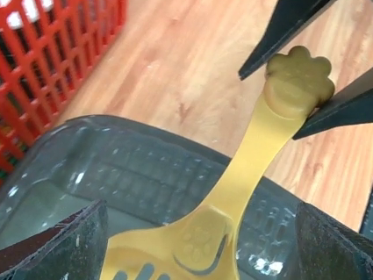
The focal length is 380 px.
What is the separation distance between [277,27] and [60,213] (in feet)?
0.64

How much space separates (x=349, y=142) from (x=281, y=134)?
0.720 feet

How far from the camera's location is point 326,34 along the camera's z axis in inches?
17.22

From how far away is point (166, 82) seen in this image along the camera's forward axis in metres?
0.40

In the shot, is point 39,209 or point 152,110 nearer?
point 39,209

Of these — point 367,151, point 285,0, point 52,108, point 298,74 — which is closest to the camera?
point 285,0

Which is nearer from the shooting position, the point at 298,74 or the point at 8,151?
the point at 298,74

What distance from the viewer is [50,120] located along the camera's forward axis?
1.154 ft

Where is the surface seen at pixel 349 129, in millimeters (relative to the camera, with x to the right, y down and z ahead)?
(170, -11, 390)

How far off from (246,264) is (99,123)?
151 millimetres

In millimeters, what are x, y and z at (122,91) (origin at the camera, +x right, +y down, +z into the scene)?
(-64, -48, 392)

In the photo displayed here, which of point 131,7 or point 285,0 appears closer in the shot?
point 285,0

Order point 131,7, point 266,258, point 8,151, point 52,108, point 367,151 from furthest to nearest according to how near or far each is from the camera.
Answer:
1. point 131,7
2. point 367,151
3. point 52,108
4. point 8,151
5. point 266,258

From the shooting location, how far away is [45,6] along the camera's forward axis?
0.26m

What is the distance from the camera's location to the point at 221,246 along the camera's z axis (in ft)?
0.59

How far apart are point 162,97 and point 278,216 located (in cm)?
17.9

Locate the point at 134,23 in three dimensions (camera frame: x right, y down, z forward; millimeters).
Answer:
(-57, -127, 427)

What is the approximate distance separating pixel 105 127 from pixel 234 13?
9.10 inches

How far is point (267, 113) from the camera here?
0.20 m

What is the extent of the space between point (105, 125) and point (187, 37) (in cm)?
17.7

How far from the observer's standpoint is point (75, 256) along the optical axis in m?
0.11

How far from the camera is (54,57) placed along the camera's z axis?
0.984ft

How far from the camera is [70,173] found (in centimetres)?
27.7
